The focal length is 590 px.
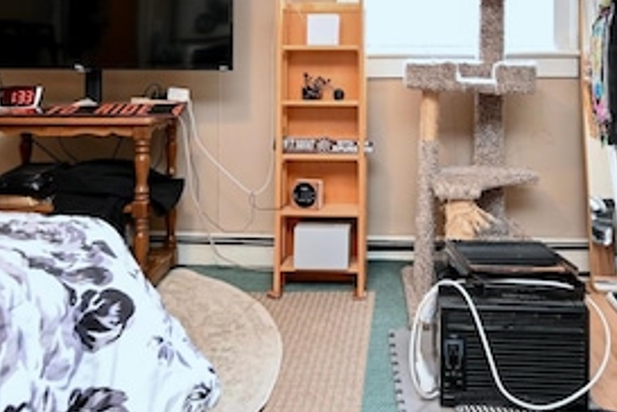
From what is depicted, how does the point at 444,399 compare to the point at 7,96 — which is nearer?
the point at 444,399

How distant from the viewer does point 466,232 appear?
7.10 ft

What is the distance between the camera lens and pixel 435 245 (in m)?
2.51

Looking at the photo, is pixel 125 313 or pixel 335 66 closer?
pixel 125 313

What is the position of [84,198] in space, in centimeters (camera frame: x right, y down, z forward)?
(-86, -5, 247)

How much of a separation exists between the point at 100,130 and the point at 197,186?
59 cm

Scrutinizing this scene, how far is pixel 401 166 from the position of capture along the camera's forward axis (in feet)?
9.13

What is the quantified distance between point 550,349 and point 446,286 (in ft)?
1.06

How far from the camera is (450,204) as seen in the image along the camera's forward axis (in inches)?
88.7

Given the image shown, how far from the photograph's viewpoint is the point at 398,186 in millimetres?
2798

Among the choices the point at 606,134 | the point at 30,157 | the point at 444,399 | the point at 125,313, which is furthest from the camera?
the point at 30,157

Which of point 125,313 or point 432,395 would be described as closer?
point 125,313

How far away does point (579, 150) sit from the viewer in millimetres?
2636

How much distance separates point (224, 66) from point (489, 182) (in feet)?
3.95

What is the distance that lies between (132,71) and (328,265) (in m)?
1.28

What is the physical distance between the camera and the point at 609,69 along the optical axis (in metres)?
2.41

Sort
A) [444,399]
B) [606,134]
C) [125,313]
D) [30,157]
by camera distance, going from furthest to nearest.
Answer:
[30,157] > [606,134] > [444,399] > [125,313]

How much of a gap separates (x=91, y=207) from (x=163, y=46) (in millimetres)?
723

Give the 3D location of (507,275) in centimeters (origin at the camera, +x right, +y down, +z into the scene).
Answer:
(57, 19, 166)

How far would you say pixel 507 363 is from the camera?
1.67 metres

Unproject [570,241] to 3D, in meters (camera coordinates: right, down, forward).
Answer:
(1.23, 0.15, 2.69)

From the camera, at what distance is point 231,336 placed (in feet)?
7.24

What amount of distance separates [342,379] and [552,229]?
1.37m
